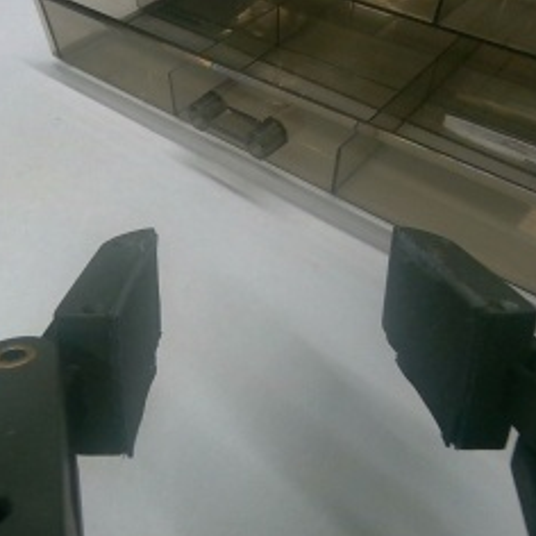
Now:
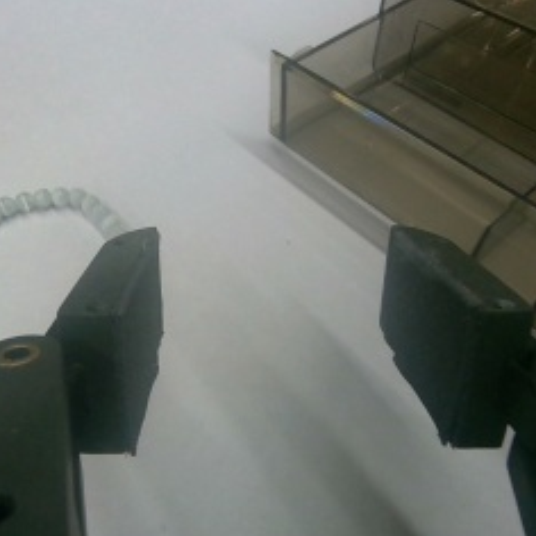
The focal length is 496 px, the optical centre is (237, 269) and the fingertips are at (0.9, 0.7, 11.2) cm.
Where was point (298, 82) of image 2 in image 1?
[60, 9]
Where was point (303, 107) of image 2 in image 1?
[80, 34]
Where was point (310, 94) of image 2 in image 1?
[77, 20]
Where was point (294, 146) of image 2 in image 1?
[73, 63]
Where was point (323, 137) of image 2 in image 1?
[100, 56]
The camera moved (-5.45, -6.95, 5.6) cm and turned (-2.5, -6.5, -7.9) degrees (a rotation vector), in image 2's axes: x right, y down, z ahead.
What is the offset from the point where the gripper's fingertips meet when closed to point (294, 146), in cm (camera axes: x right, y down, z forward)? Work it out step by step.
Match in image 1: (73, 63)
Lens distortion: small
With the camera's turn undone = (73, 63) rotated by (2.5, 6.5, 7.9) degrees = (161, 26)
Shift in x = 161 - 294 = -133 px
Pixels from centre = 161 - 237 = -76 px
Depth = (focal length * move right - pixels from centre * move ahead) / shift = (496 * (-5.45) - (-76) * 5.6) / (-133) = (-2703.2 - (-425.6)) / (-133) = -2277.6 / (-133) = 17.1 cm
Right of the camera = (x - centre x) * depth / focal length = (294 - 237) * 17.1 / 496 = 2.0 cm
Down from the camera = (y - centre y) * depth / focal length = (146 - 269) * 17.1 / 496 = -4.2 cm
From the fingertips = (right, down, depth) - fingertips = (2.0, -4.2, 17.1) - (0.9, 0.7, 11.2) = (1.1, -4.9, 5.9) cm
Between the fingers? no
